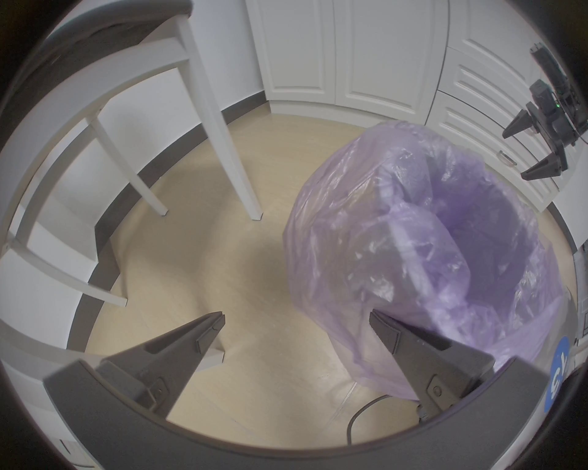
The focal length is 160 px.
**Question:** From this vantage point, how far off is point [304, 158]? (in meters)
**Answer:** 0.516 m, roughly.

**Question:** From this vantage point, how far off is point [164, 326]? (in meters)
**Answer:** 0.284 m, roughly.

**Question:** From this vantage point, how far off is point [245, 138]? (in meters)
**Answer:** 0.653 m, roughly.

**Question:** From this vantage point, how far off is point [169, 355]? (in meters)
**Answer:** 0.043 m, roughly.

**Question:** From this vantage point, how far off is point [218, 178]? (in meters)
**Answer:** 0.518 m, roughly.

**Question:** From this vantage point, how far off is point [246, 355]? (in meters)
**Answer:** 0.251 m, roughly.

